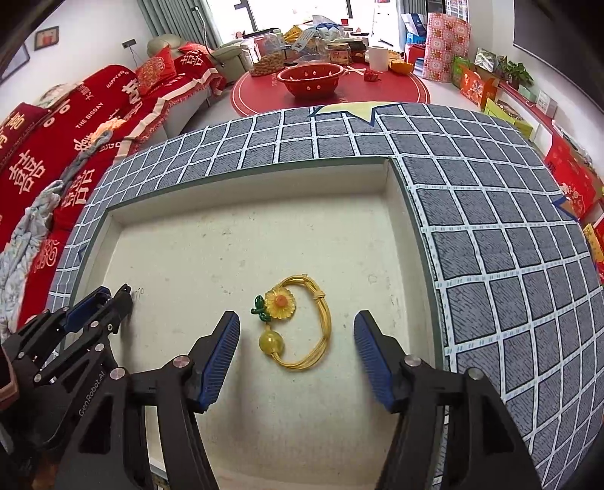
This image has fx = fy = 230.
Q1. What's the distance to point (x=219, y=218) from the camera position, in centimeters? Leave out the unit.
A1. 18.7

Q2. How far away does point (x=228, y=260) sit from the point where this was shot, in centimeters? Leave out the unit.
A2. 16.4

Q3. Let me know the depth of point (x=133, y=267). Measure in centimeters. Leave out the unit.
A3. 18.3

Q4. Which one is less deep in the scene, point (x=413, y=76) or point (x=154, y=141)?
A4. point (x=413, y=76)

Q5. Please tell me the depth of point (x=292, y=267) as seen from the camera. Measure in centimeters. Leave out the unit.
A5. 15.3

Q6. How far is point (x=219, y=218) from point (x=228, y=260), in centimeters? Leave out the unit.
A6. 4.4

